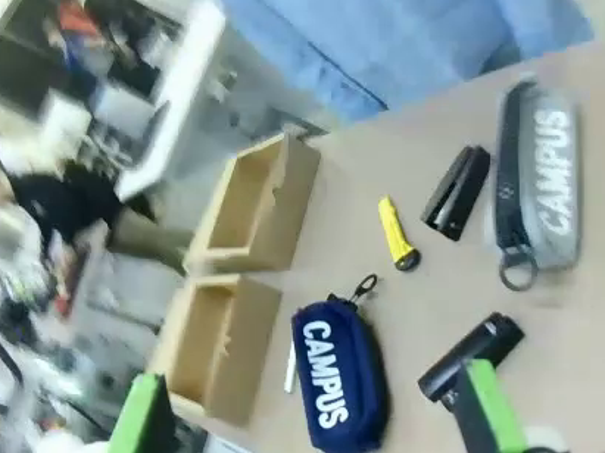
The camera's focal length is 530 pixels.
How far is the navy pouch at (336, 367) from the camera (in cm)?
66.9
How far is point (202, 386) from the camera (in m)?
1.004
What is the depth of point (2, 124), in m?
5.347
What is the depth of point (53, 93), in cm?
547.8
